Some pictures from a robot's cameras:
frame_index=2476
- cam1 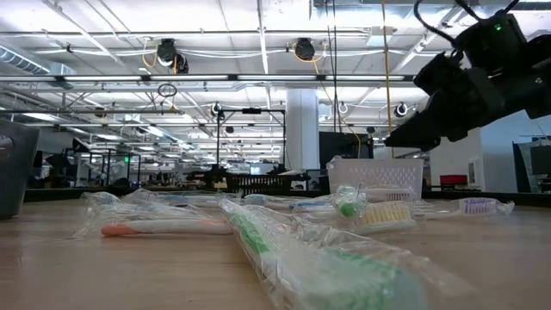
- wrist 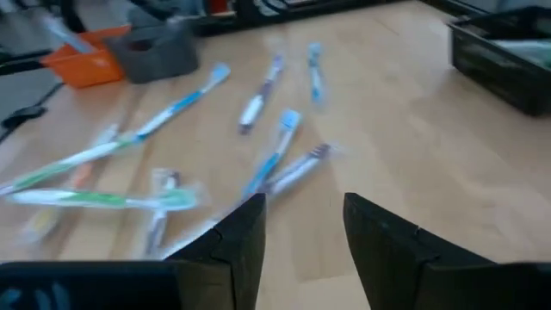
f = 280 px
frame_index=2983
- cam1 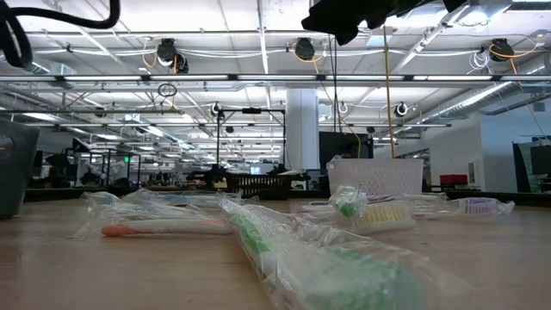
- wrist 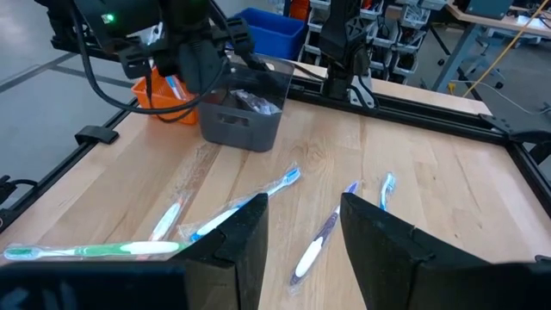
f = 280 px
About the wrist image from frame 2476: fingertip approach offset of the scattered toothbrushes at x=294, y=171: 12.6 cm.
